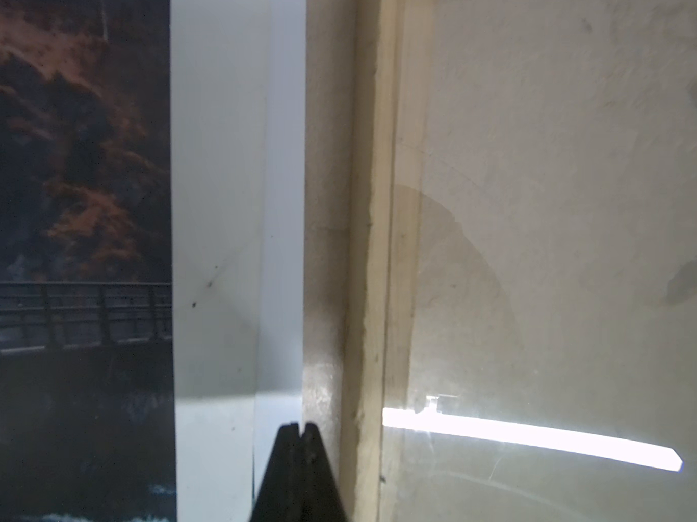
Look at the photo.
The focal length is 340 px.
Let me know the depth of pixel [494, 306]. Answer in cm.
Roughly 12.8 cm from the viewpoint.

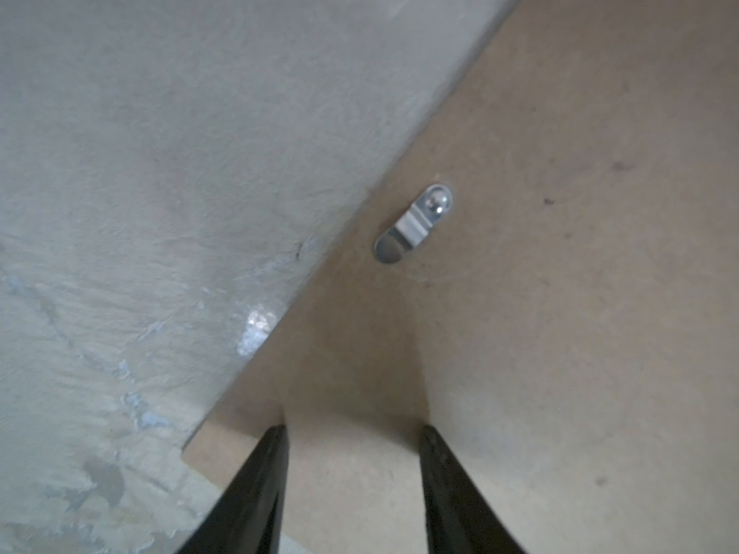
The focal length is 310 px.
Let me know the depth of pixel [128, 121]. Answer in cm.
Roughly 7.5 cm from the viewpoint.

